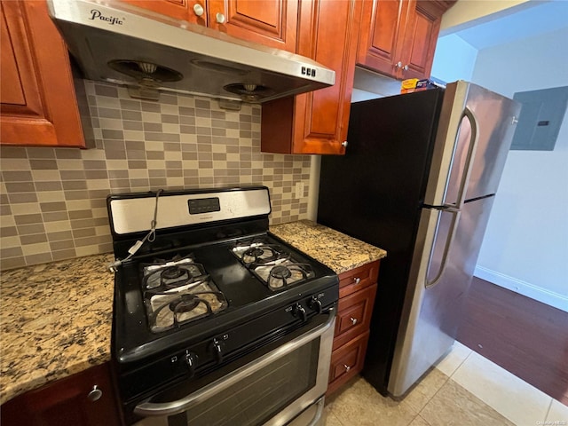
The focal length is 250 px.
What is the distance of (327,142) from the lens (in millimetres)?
1269

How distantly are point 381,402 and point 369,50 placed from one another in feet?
6.41

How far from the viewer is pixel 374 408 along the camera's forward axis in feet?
4.63

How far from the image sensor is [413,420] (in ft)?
4.43

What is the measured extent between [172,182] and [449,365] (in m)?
2.13

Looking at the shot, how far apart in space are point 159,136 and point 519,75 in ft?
10.8

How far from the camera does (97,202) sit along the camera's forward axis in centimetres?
104

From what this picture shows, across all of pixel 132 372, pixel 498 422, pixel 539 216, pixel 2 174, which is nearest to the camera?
pixel 132 372

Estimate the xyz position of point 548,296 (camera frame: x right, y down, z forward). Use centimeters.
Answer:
(259, 82, 240)

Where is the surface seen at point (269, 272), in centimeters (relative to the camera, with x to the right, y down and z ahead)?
(-6, 24, 101)

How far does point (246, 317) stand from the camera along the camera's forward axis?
75cm

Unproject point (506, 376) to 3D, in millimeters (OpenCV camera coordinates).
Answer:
(1465, 1079, 1622)

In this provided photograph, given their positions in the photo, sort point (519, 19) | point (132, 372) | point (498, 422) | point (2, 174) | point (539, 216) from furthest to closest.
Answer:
point (539, 216) > point (519, 19) > point (498, 422) > point (2, 174) > point (132, 372)

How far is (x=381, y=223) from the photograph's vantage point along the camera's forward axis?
4.33 ft

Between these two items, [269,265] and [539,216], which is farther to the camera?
[539,216]

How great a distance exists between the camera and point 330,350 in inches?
42.0

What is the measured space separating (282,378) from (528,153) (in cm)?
307

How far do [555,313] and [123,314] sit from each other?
344 centimetres

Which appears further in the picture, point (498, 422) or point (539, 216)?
point (539, 216)

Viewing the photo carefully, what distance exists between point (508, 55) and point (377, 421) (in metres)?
3.40

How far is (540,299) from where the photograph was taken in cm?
246

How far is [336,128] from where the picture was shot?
1275 millimetres

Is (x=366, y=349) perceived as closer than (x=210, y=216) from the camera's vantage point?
No
